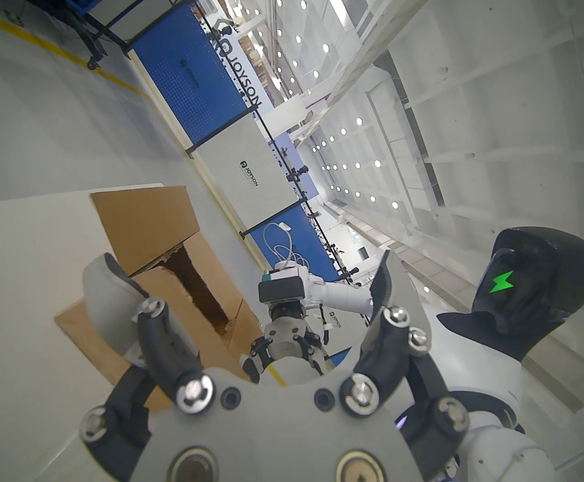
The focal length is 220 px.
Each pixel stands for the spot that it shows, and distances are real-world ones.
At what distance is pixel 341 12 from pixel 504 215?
5.184 metres

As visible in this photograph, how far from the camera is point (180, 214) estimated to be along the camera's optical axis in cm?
48.5

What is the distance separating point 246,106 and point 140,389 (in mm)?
3307

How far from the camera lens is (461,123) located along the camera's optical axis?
379.2 centimetres

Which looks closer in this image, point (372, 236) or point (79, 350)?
point (79, 350)

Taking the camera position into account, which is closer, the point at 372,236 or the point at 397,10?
the point at 397,10

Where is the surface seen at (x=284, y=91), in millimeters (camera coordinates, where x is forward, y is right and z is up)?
(6387, 178, 4556)

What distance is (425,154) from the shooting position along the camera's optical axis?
5.015 meters

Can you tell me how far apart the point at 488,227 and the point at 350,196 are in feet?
13.185

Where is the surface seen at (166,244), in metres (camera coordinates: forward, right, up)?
(0.409, -0.212, 0.000)

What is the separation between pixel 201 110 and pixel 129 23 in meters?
1.183

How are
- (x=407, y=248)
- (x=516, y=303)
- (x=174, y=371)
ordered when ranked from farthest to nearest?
(x=407, y=248)
(x=516, y=303)
(x=174, y=371)

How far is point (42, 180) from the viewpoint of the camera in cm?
100.0

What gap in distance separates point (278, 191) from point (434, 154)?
3.894 m

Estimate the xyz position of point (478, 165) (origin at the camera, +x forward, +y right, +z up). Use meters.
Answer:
(3.901, 3.766, 1.506)

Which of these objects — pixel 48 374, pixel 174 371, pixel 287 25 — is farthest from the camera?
pixel 287 25

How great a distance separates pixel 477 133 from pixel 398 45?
2302 millimetres

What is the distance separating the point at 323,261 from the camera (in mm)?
3576

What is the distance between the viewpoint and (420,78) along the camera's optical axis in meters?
3.999

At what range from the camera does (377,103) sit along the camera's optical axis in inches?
208.93

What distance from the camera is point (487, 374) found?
0.361m

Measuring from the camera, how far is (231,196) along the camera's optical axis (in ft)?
10.612

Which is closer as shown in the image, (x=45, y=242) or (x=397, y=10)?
(x=45, y=242)
